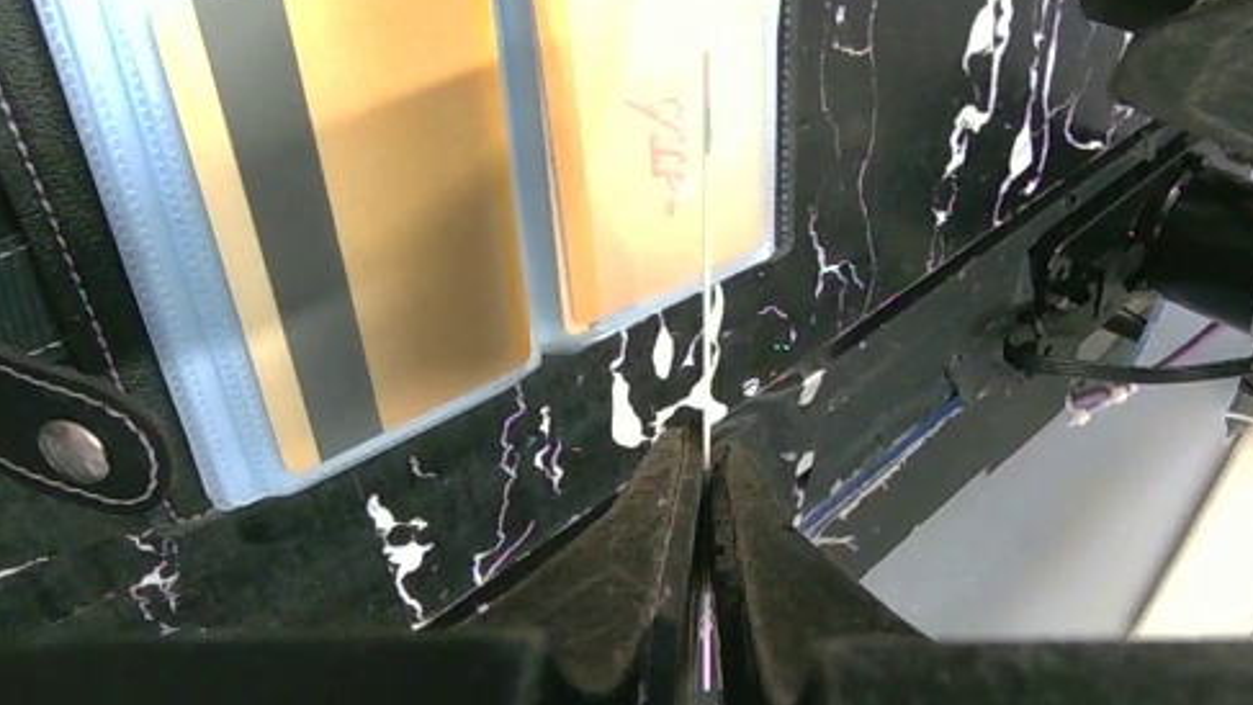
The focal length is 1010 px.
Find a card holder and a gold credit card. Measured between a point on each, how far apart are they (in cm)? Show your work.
Card holder: pixel (407, 145), depth ≈ 17.2 cm
Gold credit card: pixel (338, 93), depth ≈ 16.0 cm
Difference across the image ≈ 1.0 cm
Depth difference = 17.2 - 16.0 = 1.2 cm
Straight-line distance = √(difference across the image² + depth difference²) = √(1.0² + 1.2²) = 1.6 cm
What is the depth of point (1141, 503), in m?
0.673
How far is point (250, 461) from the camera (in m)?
0.177
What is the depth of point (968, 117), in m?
0.317
